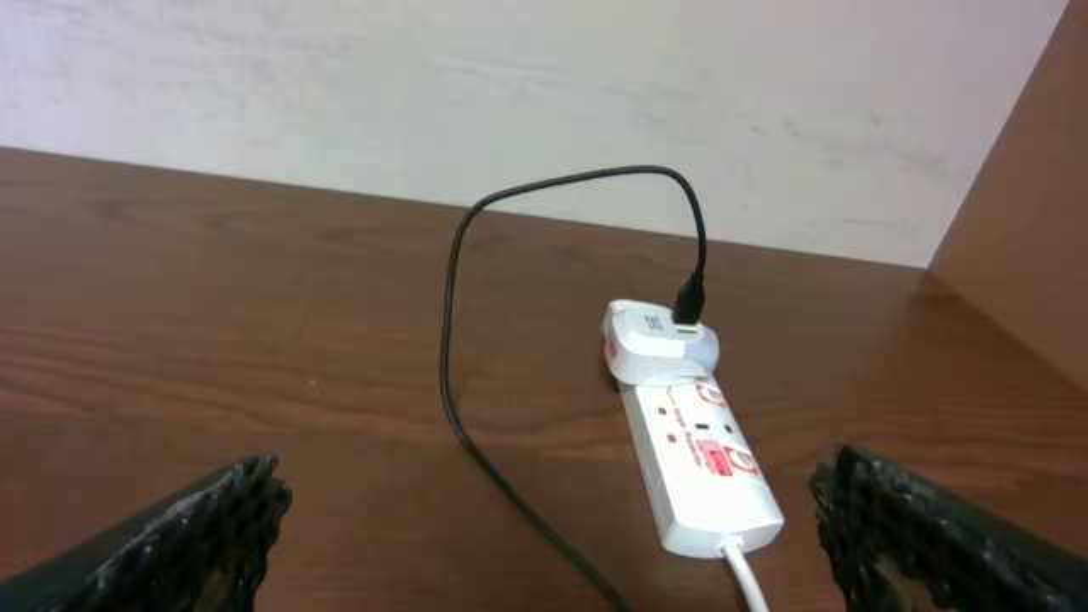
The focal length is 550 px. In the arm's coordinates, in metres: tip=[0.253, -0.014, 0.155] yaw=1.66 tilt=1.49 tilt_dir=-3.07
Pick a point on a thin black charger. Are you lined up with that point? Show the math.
Thin black charger: pixel (446, 332)
Going straight down, the gripper lands: below the image
Error right in the image ≈ -0.047 m
Error up in the image ≈ 0.267 m
Image right, in the arm's axes = (cos(yaw), sin(yaw)) = (cos(1.66), sin(1.66)) = (-0.089, 0.996)
Image up, in the arm's axes = (-sin(yaw), cos(yaw)) = (-0.996, -0.089)
Move = error right × image right + error up × image up = -0.047 × (-0.089, 0.996) + 0.267 × (-0.996, -0.089) = (-0.262, -0.071) m
New position = tip + move = (0.253, -0.014) + (-0.262, -0.071) = (-0.009, -0.085) m
Distance to move = √((-0.262)² + (-0.071)²) = 0.271 m
Lined up (within 0.02 m)? 0.271 ≥ 0.02, so no
